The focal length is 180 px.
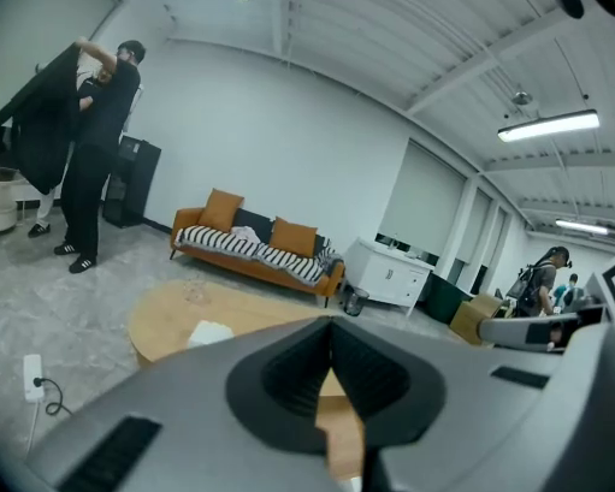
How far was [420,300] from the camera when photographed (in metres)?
2.660

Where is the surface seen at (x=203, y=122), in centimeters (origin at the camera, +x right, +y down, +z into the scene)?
(-135.3, -151.4, 186.5)

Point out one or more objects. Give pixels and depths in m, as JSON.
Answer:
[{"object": "orange sofa", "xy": [254, 248], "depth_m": 1.808}, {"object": "white cabinet", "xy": [388, 273], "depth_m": 2.050}]

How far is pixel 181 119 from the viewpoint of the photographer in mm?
1814

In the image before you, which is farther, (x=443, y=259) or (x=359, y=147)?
(x=443, y=259)

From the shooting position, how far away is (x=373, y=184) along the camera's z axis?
7.399ft

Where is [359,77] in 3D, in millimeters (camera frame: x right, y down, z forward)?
(611, -2171, 1711)

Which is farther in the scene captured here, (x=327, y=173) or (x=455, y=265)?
(x=455, y=265)

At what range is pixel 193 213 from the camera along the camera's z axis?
67.55 inches

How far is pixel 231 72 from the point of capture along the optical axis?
5.626ft

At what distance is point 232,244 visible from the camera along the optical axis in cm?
169.1

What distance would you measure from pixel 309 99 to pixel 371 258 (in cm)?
215.2

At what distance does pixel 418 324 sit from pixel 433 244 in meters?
1.467

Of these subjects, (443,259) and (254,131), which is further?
(443,259)

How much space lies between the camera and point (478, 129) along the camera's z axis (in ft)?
5.177

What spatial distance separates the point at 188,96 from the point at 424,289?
14.545 feet

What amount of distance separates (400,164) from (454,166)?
1.270 meters

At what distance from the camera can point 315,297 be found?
208.2 cm
